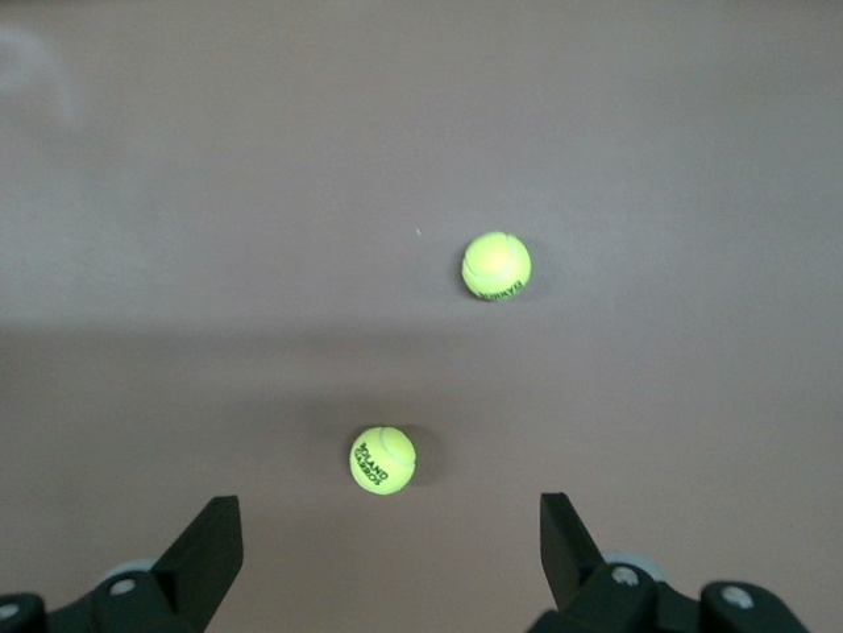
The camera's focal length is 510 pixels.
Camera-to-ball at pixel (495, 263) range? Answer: 19.2 inches
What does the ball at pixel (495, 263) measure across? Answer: 2.6 inches
